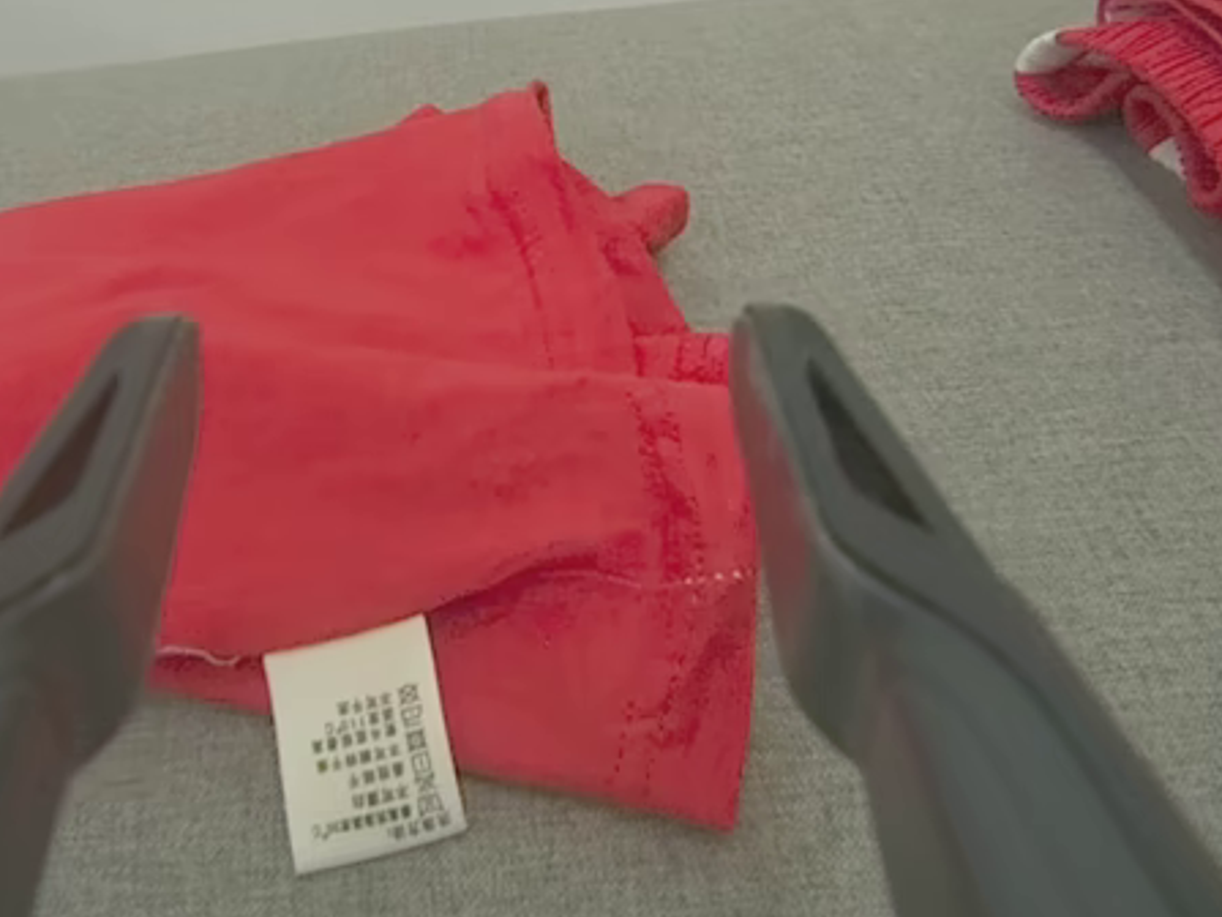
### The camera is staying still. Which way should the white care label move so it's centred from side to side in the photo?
right

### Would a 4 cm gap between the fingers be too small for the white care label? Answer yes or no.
no

